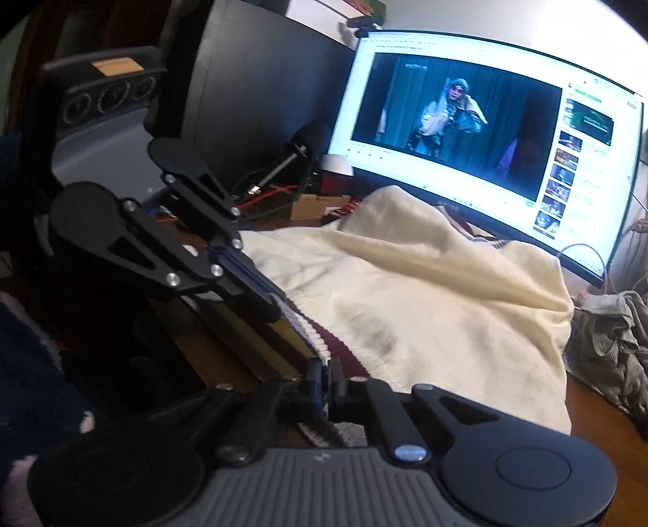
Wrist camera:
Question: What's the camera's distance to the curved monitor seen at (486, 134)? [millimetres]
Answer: 412 mm.

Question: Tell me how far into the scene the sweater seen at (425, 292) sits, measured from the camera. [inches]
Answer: 13.7 in.

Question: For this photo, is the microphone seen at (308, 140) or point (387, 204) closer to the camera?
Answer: Point (387, 204).

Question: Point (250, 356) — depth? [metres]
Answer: 0.195 m.

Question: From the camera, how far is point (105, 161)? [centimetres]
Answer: 13.1 cm.

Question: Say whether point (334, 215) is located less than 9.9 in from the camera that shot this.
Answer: No.

